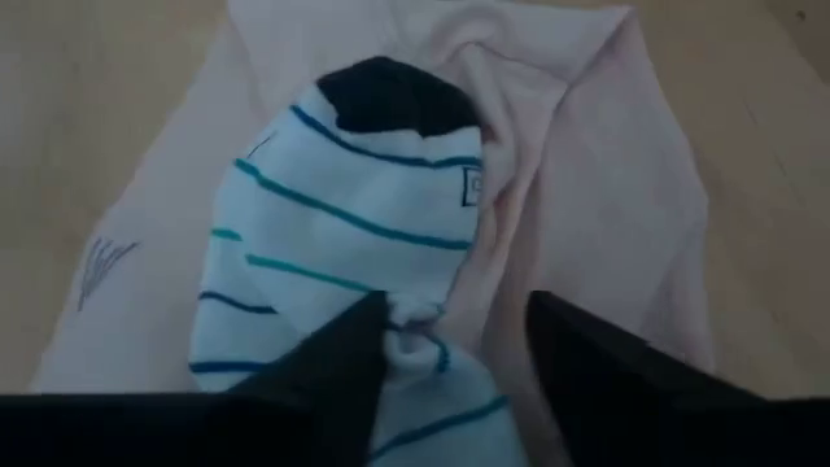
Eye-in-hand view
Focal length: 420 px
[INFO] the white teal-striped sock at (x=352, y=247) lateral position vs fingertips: 2.7 cm left
